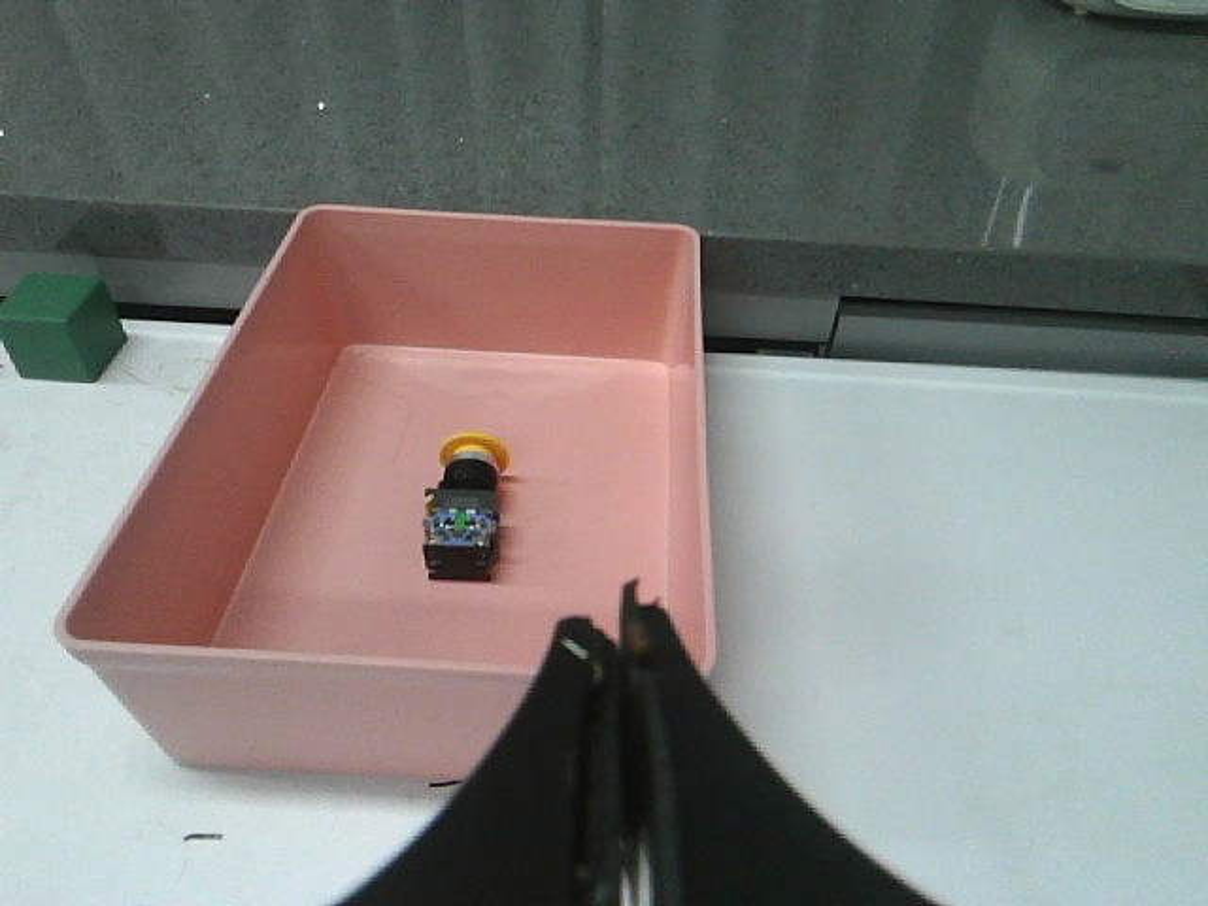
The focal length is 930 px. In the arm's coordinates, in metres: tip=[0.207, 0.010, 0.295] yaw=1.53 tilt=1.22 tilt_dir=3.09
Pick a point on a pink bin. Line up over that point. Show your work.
Pink bin: at (257, 608)
Spot straight below the gripper: below the picture
Gap right in the picture: about -0.171 m
Gap up in the picture: about 0.226 m
Picture right, in the arm's axes = (cos(yaw), sin(yaw)) = (cos(1.53), sin(1.53)) = (0.041, 0.999)
Picture up, in the arm's axes = (-sin(yaw), cos(yaw)) = (-0.999, 0.041)
Move = gap right * picture right + gap up * picture up = -0.171 * (0.041, 0.999) + 0.226 * (-0.999, 0.041) = (-0.233, -0.162) m
New position = tip + move = (0.207, 0.010) + (-0.233, -0.162) = (-0.026, -0.152) m
Length of the move = sqrt((-0.233)^2 + (-0.162)^2) = 0.284 m
Lined up before moving (within 0.02 m)? 0.284 >= 0.02, so no
